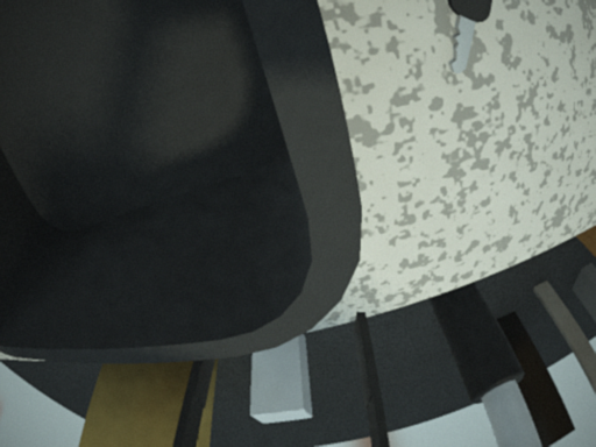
Measure the bin at [170, 178] to point [224, 28], straight line.
=> About 65 millimetres, straight-line.
Measure point [544, 276] to the key at [467, 27], straight line.
=> About 2146 millimetres, straight-line.
Measure point [104, 178] to point [374, 64], straight line.
=> About 126 millimetres, straight-line.
